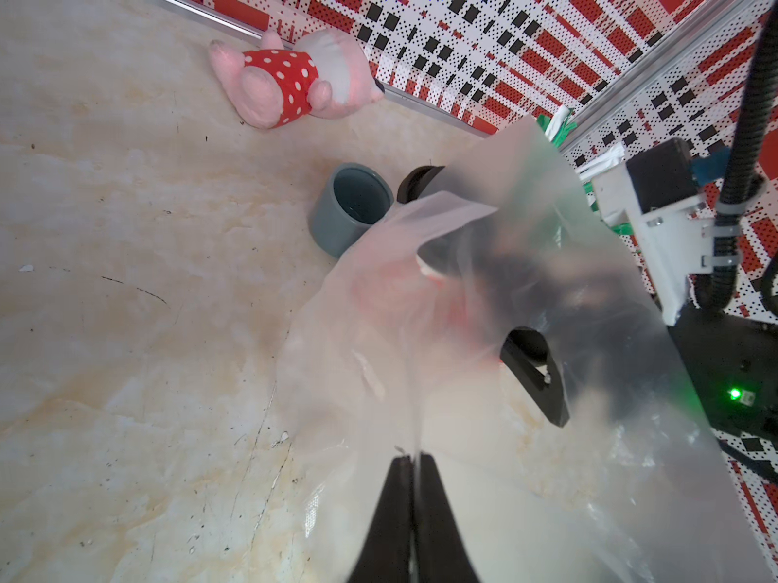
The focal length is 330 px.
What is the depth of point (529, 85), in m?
0.657
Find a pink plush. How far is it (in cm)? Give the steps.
Location: (315, 79)
Edge pixels: (222, 86), (368, 65)
Size in the image = √((368 − 222)² + (86 − 65)²) = 148 px
True size ≈ 16.9 cm
Distance from the camera = focal length × true size ÷ size in the image = 330 × 16.9 ÷ 148 = 37.7 cm
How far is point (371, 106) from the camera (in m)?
0.513
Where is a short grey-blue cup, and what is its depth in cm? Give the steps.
Location: (354, 201)
Edge pixels: (312, 235), (378, 175)
Size in the image = √((378 − 312)² + (235 − 175)²) = 89 px
True size ≈ 9.6 cm
Distance from the camera = focal length × true size ÷ size in the image = 330 × 9.6 ÷ 89 = 35.6 cm
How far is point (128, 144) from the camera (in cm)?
30.2
